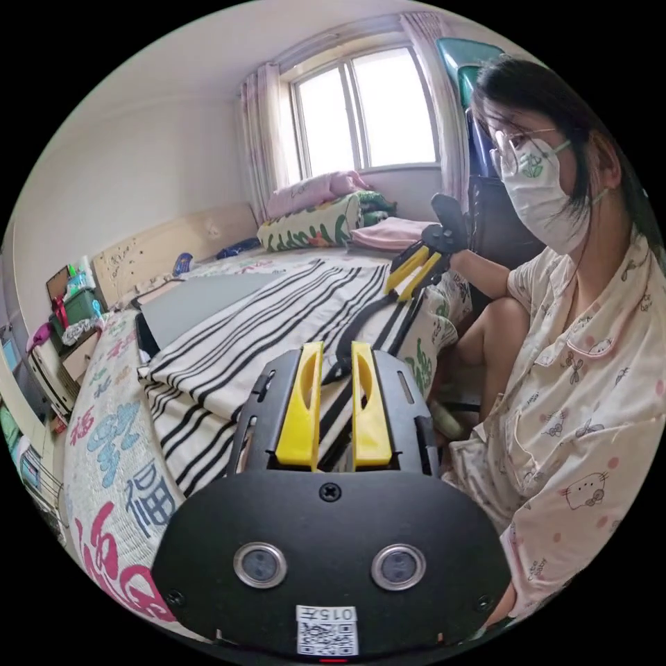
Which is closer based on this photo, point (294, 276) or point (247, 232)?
point (294, 276)

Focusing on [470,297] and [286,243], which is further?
[286,243]

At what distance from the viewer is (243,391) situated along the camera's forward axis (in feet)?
0.764

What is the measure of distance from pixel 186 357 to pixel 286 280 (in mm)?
376

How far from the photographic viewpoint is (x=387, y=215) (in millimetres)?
1239

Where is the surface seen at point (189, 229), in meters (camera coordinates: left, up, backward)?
(1.787, 1.338, -1.751)

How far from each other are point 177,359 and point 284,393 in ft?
1.168

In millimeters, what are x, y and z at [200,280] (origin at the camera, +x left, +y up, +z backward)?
(868, 377, -1035)

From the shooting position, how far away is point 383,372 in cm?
9.6

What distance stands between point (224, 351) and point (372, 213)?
1.253 m

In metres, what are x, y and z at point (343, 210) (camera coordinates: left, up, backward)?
(-0.042, 0.782, -1.033)

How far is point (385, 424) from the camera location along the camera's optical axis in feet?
0.236

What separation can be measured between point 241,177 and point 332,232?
228.7 cm

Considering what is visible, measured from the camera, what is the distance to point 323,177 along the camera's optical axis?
3.539 feet

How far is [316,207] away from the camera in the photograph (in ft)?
3.863

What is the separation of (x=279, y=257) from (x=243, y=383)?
1.094 metres

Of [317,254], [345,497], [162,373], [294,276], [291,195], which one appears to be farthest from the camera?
[291,195]

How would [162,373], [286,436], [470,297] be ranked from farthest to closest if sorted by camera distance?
[470,297] > [162,373] > [286,436]

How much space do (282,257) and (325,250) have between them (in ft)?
0.881

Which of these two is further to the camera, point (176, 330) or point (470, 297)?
point (470, 297)

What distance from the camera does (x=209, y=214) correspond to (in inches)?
74.56

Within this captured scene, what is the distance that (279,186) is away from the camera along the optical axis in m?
1.658

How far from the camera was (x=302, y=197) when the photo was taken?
123.0cm
